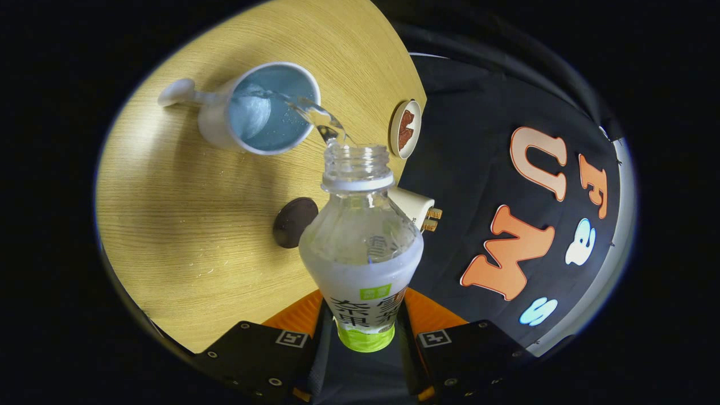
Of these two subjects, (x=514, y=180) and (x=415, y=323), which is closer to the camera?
(x=415, y=323)

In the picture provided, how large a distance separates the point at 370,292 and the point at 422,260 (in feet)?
2.120

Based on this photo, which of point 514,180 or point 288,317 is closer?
point 288,317

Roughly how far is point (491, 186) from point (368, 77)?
0.565m

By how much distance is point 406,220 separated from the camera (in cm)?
9.0

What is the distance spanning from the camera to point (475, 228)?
561mm

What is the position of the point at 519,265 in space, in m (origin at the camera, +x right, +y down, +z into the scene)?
(0.582, 0.258, 0.450)

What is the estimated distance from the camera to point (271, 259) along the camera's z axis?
337 mm

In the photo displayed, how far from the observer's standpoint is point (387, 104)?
0.469 m

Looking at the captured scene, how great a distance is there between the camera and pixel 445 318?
0.271 feet

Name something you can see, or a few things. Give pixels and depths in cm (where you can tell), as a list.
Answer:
- cup (264, 108)
- bottle (361, 248): 7.5 cm

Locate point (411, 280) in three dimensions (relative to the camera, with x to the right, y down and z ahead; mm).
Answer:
(202, 352, 653)

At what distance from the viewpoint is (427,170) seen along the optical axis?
675mm

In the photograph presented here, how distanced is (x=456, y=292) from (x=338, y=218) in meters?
0.715

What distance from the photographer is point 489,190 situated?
0.550 meters

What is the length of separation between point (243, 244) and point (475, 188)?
0.702m

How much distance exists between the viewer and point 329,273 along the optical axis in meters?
0.075

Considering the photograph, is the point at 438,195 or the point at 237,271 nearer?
the point at 237,271
